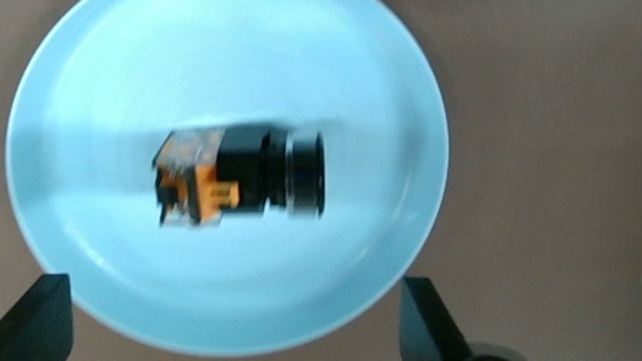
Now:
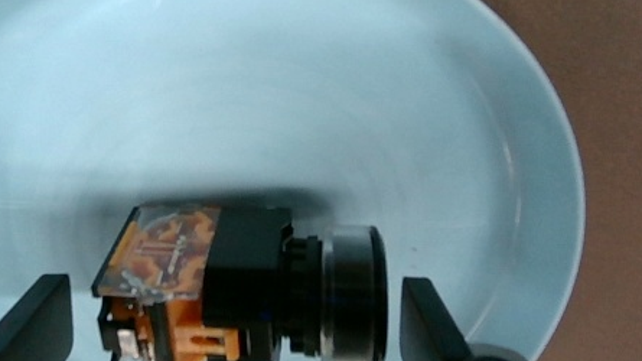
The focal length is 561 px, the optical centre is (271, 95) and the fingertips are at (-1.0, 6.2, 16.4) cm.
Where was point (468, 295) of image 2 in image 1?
[388, 189]
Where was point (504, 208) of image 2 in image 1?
[404, 130]
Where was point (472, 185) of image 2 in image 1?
[383, 115]
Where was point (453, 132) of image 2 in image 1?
[370, 82]
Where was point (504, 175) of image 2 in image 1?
[402, 109]
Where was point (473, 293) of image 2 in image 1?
[392, 187]
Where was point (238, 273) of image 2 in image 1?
[237, 155]
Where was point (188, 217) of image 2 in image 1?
[206, 132]
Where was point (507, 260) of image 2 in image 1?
[410, 162]
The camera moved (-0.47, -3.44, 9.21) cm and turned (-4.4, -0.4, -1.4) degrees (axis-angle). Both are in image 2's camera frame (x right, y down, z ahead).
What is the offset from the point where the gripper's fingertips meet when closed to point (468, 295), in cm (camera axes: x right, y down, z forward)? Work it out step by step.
Match in image 1: (388, 189)
Lens distortion: small
Corrected for the turn = (388, 189) rotated by (4.4, 0.4, 1.4) degrees = (389, 148)
Disparity in y = 148 - 295 = -147 px
Pixels from centre = 148 - 95 = 53 px
Depth = (focal length * move down - pixels from centre * move ahead) / disparity = (561 * (-3.44) - 53 * 9.21) / (-147) = (-1929.84 - 488.13) / (-147) = -2417.97 / (-147) = 16.4 cm
Right of the camera = (x - centre x) * depth / focal length = (468 - 271) * 16.4 / 561 = 5.8 cm
Down from the camera = (y - centre y) * depth / focal length = (295 - 95) * 16.4 / 561 = 5.8 cm
Offset = (right, down, depth) - fingertips = (5.8, 5.8, 16.4) - (-1.0, 6.2, 16.4) = (6.8, -0.4, 0.0) cm
Would closing now pinch that exact spot? no
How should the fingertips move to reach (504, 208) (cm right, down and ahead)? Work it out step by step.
Match in image 1: (404, 130)
Lens distortion: small
Corrected for the turn = (404, 130) rotated by (4.4, 0.4, 1.4) degrees = (407, 90)
Disparity in y = 90 - 208 = -118 px
Pixels from centre = 90 - 95 = -5 px
Depth = (focal length * move down - pixels from centre * move ahead) / disparity = (561 * (-3.44) - (-5) * 9.21) / (-118) = (-1929.84 - (-46.05)) / (-118) = -1883.79 / (-118) = 16.0 cm
Right of the camera = (x - centre x) * depth / focal length = (504 - 271) * 16.0 / 561 = 6.6 cm
Down from the camera = (y - centre y) * depth / focal length = (208 - 95) * 16.0 / 561 = 3.2 cm
Offset = (right, down, depth) - fingertips = (6.6, 3.2, 16.0) - (-1.0, 6.2, 16.4) = (7.6, -3.0, -0.4) cm
Would closing now pinch that exact spot? no
